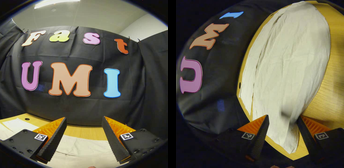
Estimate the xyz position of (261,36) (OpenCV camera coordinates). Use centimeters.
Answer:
(-1.6, -29.9, 35.0)

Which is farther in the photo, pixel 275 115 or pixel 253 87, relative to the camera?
pixel 253 87

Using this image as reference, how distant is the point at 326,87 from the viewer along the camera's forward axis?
0.078 metres

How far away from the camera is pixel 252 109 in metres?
0.327

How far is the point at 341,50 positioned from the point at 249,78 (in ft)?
1.189

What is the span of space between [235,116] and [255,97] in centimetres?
52.6

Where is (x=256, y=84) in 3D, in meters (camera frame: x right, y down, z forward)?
(-0.013, 0.000, 0.285)

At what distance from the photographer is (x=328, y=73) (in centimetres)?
7.5

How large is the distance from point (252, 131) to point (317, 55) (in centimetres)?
16.4

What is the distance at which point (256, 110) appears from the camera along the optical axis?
0.916ft

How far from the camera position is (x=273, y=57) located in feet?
0.659

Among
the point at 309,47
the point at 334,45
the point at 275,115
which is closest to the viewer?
the point at 334,45

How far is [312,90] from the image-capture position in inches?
3.73

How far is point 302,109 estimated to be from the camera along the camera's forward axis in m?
0.107

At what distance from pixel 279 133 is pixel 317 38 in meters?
0.258

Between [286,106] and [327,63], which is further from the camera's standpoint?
[286,106]

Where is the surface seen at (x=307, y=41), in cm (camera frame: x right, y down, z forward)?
(8.4, -9.8, 10.2)

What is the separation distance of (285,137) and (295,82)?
154mm

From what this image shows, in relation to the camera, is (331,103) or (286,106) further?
(286,106)

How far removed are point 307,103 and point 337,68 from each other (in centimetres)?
8.3

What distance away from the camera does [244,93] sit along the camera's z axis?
0.448m

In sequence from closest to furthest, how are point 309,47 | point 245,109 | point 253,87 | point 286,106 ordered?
point 309,47
point 286,106
point 253,87
point 245,109

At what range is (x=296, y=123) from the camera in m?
0.113
